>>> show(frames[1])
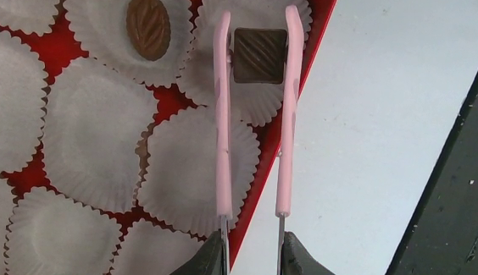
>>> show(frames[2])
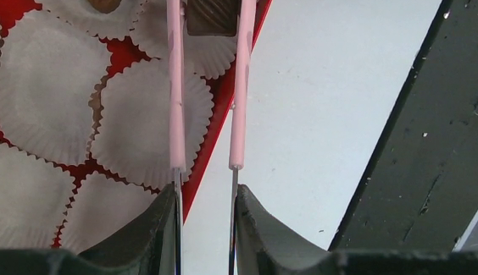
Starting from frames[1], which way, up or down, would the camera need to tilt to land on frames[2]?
down

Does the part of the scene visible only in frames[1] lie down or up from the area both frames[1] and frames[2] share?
up

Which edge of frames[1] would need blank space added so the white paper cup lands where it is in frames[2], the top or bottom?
bottom

